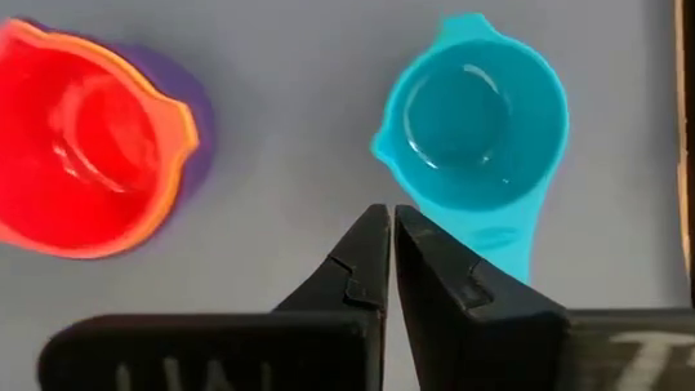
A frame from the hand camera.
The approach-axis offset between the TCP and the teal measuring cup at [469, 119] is 97 mm.
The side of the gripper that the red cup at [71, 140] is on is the left.
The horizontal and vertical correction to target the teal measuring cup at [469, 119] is 42 mm to the right and 2 mm up.
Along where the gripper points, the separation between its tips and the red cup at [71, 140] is 74 mm.
